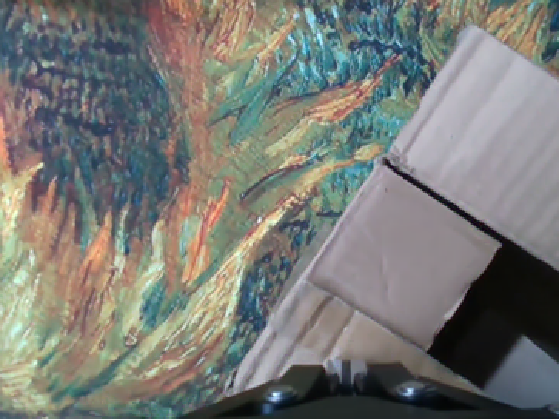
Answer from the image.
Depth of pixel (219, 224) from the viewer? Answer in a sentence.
Relative to the camera, pixel (219, 224) sits at a depth of 40.4 cm.
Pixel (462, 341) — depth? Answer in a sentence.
Pixel (462, 341) has a depth from the camera of 32.1 cm.
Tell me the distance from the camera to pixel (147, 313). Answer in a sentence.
Judging by eye, pixel (147, 313) is 41.7 cm from the camera.
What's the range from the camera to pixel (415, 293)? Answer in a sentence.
The distance between the lens and pixel (415, 293) is 24.7 cm.
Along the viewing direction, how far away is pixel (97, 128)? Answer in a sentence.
Relative to the camera, pixel (97, 128) sits at a depth of 41.0 cm.
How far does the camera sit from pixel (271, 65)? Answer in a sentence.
Along the camera's viewing axis, pixel (271, 65) is 38.9 cm out.
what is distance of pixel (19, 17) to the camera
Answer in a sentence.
Measured from the camera, pixel (19, 17) is 41.1 cm away.
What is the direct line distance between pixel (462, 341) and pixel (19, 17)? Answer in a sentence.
As the crow flies, pixel (462, 341) to pixel (19, 17) is 30.2 cm.
